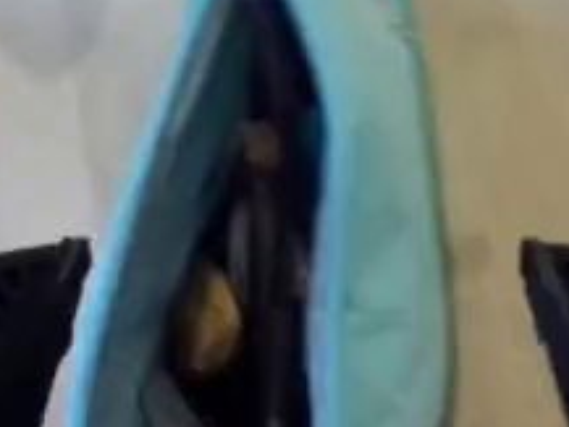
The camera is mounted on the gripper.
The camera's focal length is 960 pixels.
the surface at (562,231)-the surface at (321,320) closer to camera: The surface at (321,320)
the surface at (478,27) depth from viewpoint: 35cm
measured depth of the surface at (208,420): 31cm
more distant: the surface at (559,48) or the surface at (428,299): The surface at (559,48)
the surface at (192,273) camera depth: 31cm
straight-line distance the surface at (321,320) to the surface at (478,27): 15cm
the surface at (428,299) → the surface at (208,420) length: 8cm
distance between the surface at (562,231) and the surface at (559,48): 7cm
